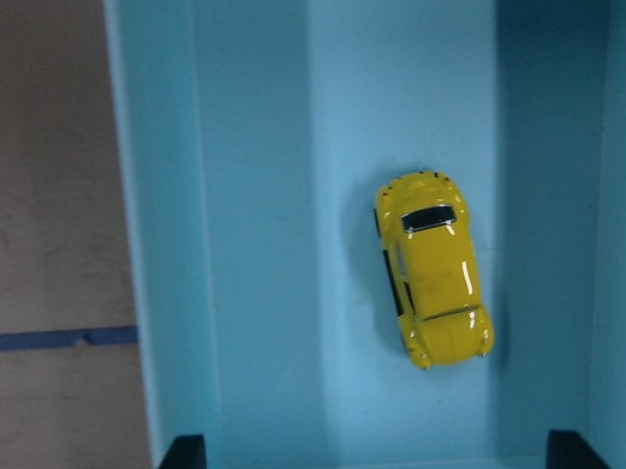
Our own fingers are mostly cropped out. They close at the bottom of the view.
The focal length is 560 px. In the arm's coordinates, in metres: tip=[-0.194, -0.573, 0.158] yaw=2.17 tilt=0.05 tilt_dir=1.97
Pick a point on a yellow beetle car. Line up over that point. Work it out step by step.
Yellow beetle car: pixel (421, 214)
Where the gripper would land: (341, 320)
Gap right in the image ≈ 0.038 m
Gap up in the image ≈ 0.061 m
Image right, in the arm's axes = (cos(yaw), sin(yaw)) = (cos(2.17), sin(2.17)) = (-0.564, 0.826)
Image up, in the arm's axes = (-sin(yaw), cos(yaw)) = (-0.826, -0.564)
Move = gap right × image right + gap up × image up = 0.038 × (-0.564, 0.826) + 0.061 × (-0.826, -0.564) = (-0.072, -0.003) m
Target = tip + move = (-0.194, -0.573) + (-0.072, -0.003) = (-0.266, -0.576) m
Distance to move = √((-0.072)² + (-0.003)²) = 0.072 m
Already lined up (within 0.02 m)? 0.072 ≥ 0.02, so no
